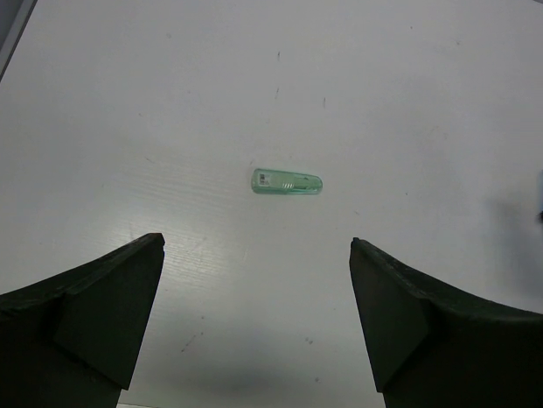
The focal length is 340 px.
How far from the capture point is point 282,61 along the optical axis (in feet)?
1.486

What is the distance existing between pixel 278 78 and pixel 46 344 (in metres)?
0.424

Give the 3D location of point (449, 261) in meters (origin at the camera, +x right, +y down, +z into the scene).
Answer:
(0.225, 0.072, 0.433)

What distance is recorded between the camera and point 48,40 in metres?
0.393

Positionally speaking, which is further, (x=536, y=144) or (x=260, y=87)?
(x=536, y=144)

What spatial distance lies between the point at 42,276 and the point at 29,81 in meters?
0.216

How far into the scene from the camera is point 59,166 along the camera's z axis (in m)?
0.362

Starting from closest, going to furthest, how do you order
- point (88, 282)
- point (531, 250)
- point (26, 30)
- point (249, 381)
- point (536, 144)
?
point (88, 282), point (249, 381), point (26, 30), point (531, 250), point (536, 144)

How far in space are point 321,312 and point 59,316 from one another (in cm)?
33.8

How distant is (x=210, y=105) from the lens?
0.416 meters

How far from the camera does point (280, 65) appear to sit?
451 millimetres

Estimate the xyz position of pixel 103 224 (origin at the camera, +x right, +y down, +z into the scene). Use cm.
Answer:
(-17.6, 2.2, 35.7)

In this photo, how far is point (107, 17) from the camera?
41.6cm

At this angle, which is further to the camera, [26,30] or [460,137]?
[460,137]

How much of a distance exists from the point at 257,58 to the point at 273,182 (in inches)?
6.85

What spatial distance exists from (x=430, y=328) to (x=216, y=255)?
31.5 cm

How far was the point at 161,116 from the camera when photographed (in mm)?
399

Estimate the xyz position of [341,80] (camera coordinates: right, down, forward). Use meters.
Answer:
(0.095, -0.168, 0.465)

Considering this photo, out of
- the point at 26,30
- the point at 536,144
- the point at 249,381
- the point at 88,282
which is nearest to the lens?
the point at 88,282

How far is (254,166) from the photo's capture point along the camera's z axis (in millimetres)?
408

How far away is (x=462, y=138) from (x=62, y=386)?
53.5 cm

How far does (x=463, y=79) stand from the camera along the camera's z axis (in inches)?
20.23

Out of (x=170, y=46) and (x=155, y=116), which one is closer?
(x=155, y=116)
